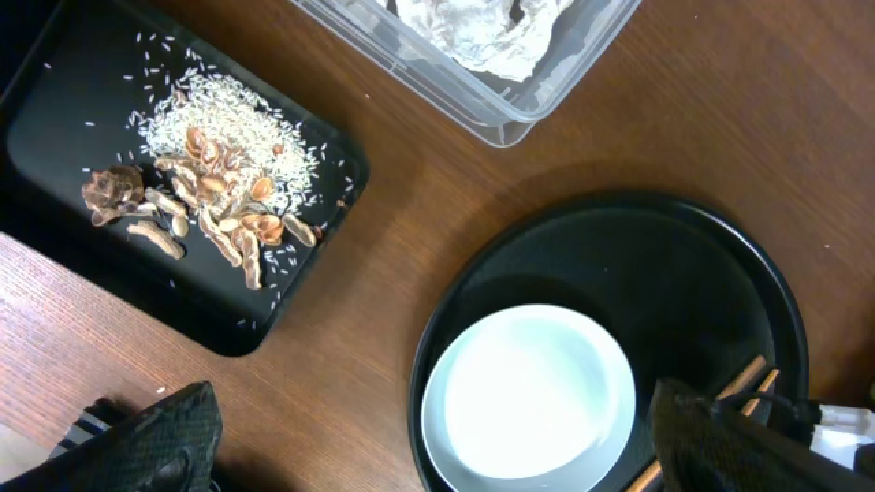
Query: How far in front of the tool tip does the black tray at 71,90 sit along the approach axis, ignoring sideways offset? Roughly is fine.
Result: Approximately 27 cm.
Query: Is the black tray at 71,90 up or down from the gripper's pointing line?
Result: Move the gripper up.
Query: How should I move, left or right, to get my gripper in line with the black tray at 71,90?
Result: Left for the black tray at 71,90.
